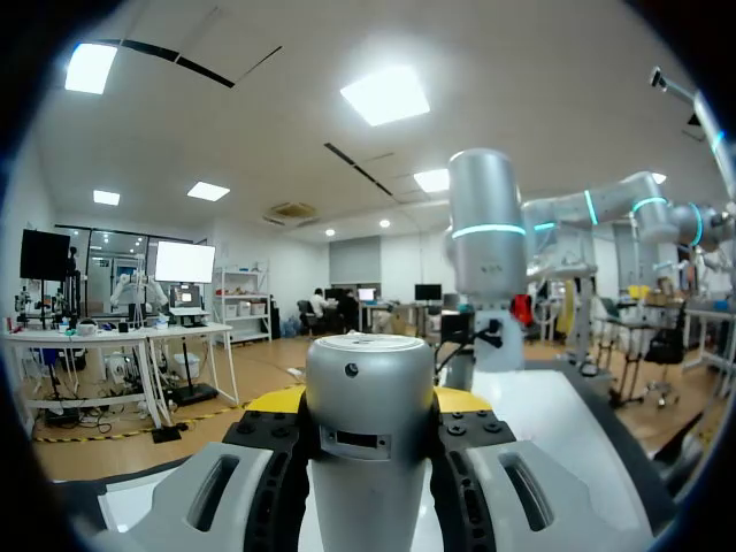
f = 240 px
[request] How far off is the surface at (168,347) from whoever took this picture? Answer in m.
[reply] 2.622 metres
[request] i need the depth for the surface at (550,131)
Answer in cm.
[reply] 168.9 centimetres
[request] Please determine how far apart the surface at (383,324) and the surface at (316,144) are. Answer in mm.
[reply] 2846 millimetres
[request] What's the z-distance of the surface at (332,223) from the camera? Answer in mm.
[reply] 4950 millimetres
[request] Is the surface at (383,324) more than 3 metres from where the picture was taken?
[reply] Yes
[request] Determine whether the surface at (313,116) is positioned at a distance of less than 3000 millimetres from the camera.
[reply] Yes
